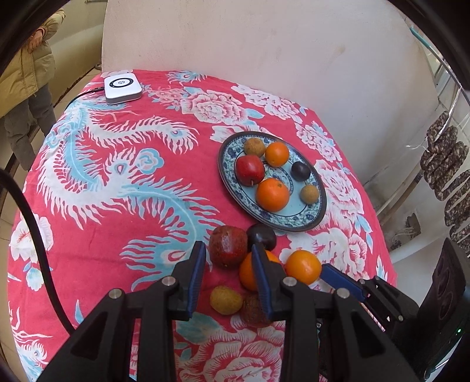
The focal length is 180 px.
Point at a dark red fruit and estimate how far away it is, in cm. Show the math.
Position in the image: (228, 245)
Edge pixels: (224, 267), (232, 225)
Apparent span = sqrt((232 - 224)**2 + (267 - 225)**2) = 43 px
Actual span ~ 3.2 cm
Depth = focal length * actual span / apparent span = 180 * 3.2 / 43 = 13.4 cm
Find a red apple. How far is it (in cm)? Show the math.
Position in the image: (250, 169)
Edge pixels: (244, 155), (254, 184)
Apparent span = sqrt((254 - 244)**2 + (184 - 155)**2) = 31 px
Actual span ~ 3.1 cm
Depth = focal length * actual span / apparent span = 180 * 3.1 / 31 = 18.0 cm
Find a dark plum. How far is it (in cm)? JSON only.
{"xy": [261, 236], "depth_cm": 14.7}
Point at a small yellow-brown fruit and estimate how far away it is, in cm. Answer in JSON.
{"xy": [226, 300], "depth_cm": 11.3}
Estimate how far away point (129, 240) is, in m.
0.129
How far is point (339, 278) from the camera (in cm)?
13.5
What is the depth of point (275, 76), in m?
0.336
